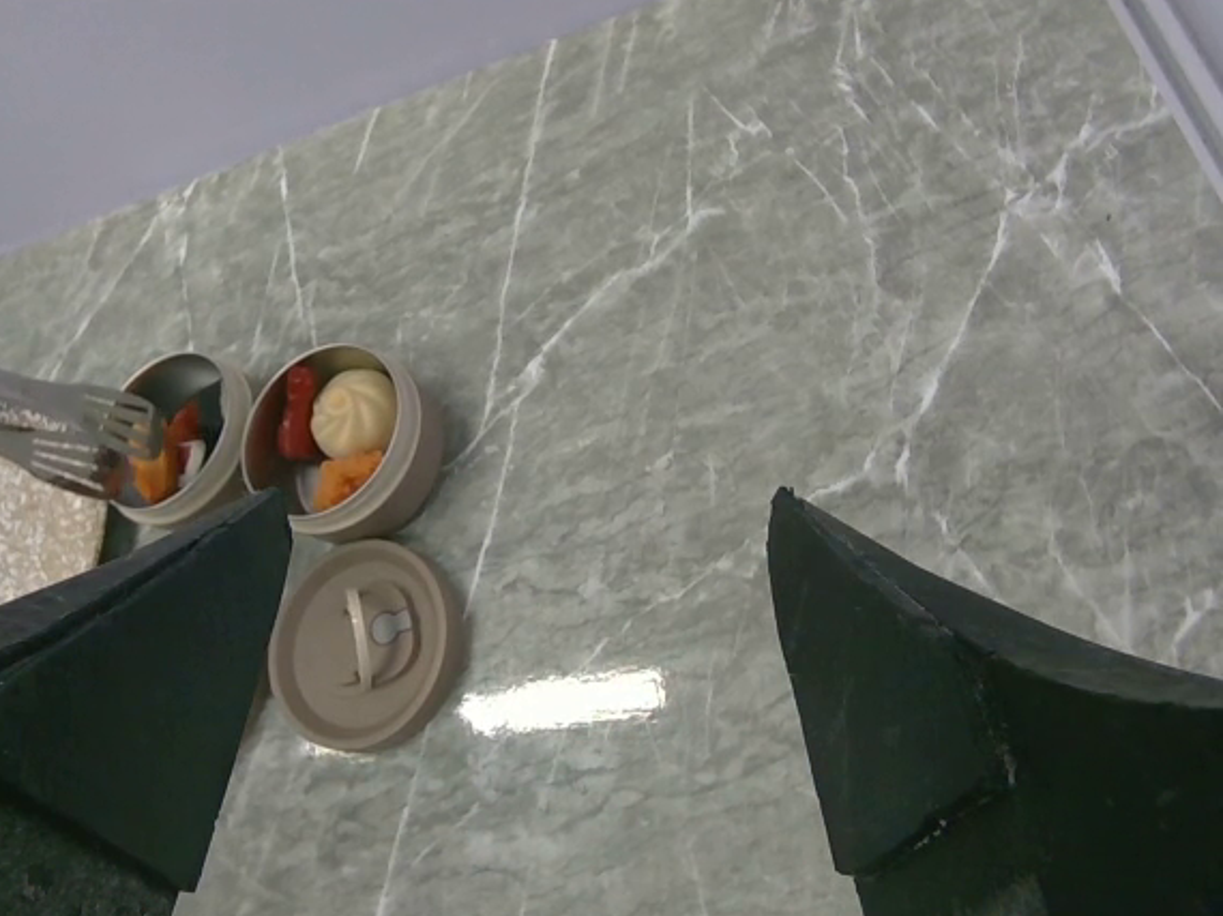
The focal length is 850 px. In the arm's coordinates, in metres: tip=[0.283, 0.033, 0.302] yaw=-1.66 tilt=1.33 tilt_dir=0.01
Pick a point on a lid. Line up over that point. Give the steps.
Lid: pixel (367, 644)
Spot straight below the gripper: (777, 692)
Offset right in the picture ~ -0.214 m
Offset up in the picture ~ 0.030 m
Picture right, in the arm's axes = (cos(yaw), sin(yaw)) = (cos(-1.66), sin(-1.66)) = (-0.089, -0.996)
Picture up, in the arm's axes = (-sin(yaw), cos(yaw)) = (0.996, -0.089)
Move = offset right * picture right + offset up * picture up = -0.214 * (-0.089, -0.996) + 0.030 * (0.996, -0.089) = (0.049, 0.210) m
Target = tip + move = (0.283, 0.033) + (0.049, 0.210) = (0.332, 0.243) m
Length of the move = sqrt(0.049**2 + 0.210**2) = 0.216 m
Already lined up (within 0.02 m)? 0.216 >= 0.02, so no
